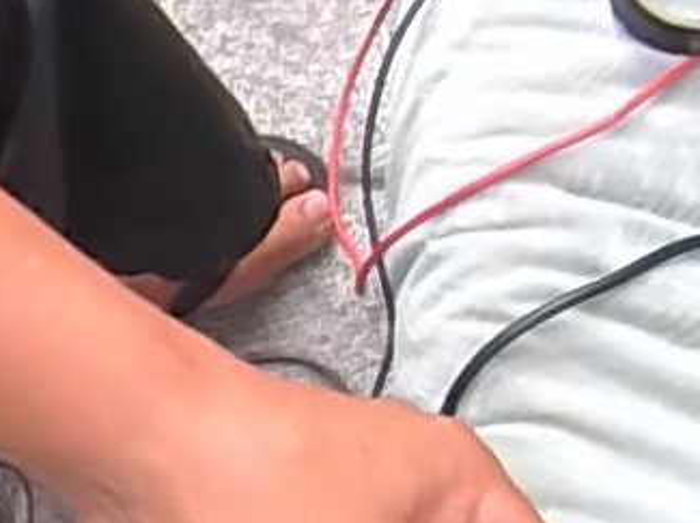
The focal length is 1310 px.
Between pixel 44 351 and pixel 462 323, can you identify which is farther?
pixel 462 323

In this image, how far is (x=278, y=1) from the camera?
0.901m

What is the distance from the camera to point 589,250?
0.438 metres

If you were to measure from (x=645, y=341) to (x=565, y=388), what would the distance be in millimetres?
31

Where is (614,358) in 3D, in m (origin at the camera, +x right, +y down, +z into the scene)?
(0.087, 0.032, 0.431)

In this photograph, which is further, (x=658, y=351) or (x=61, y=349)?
(x=658, y=351)

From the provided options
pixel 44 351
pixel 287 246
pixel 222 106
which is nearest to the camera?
pixel 44 351

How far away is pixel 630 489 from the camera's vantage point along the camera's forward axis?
1.375 ft

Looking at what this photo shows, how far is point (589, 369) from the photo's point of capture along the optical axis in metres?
0.429

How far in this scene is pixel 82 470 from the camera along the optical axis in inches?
12.64

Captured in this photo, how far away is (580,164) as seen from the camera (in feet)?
1.475

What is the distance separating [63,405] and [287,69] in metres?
0.591

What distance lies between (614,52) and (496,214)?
0.074 m

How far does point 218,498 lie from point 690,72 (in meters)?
0.247

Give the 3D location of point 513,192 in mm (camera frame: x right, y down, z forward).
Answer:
(56, -23, 448)

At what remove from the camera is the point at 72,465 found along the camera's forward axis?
32.3 cm

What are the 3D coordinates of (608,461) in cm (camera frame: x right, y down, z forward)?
(8.3, 6.4, 42.1)

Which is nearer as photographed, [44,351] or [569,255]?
[44,351]

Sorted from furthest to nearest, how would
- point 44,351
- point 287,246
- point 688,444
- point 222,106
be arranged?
1. point 287,246
2. point 222,106
3. point 688,444
4. point 44,351

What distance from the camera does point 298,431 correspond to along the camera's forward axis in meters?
0.318

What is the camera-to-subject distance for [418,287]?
1.507 feet

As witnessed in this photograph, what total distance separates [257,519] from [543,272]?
0.533ft

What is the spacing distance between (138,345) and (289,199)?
0.513 metres
